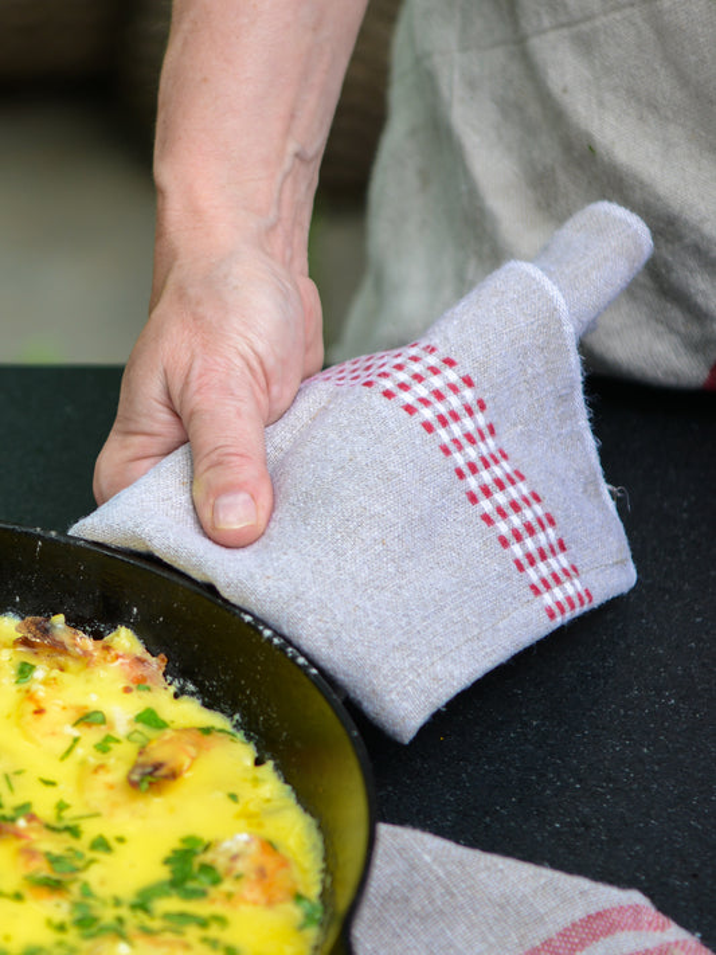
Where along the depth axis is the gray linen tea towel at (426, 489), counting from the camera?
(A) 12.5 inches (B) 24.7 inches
B
